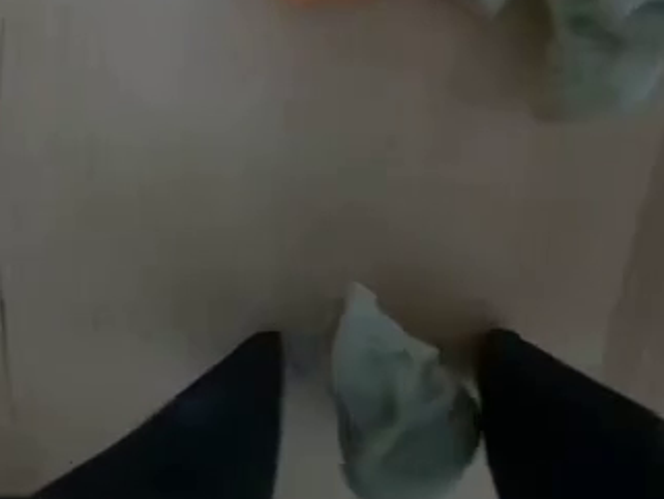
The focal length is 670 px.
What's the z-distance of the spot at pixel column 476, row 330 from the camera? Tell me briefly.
10.8 cm from the camera.

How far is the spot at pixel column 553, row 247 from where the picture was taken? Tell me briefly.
Roughly 10.4 cm from the viewpoint.

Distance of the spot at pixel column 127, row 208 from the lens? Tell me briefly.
It's 10.0 cm away.

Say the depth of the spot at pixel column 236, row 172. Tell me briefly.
Maybe 9.9 cm.

